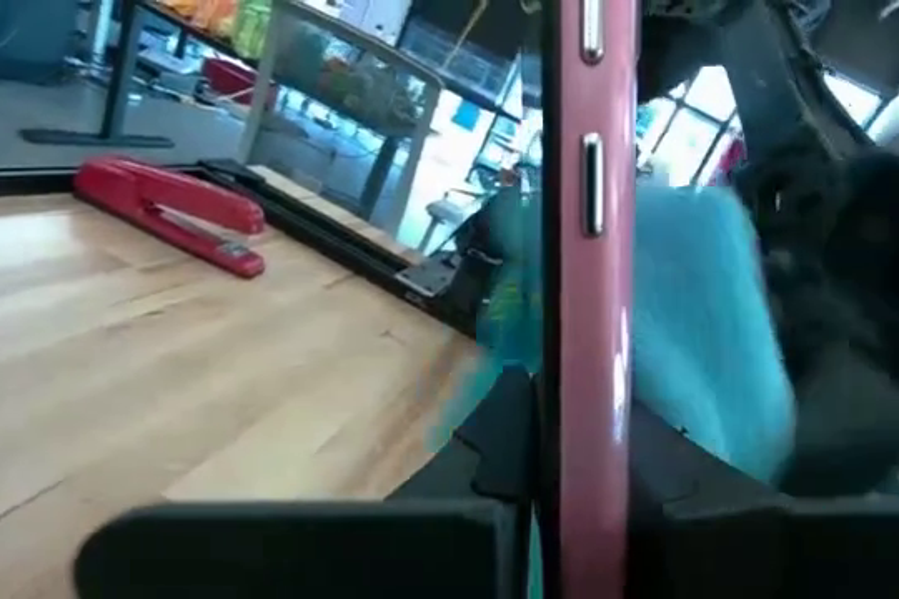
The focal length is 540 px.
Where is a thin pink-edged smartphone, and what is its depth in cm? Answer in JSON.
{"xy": [590, 25], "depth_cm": 6.2}
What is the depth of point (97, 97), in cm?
334.1
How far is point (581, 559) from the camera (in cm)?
6.3
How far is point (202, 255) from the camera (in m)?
0.51
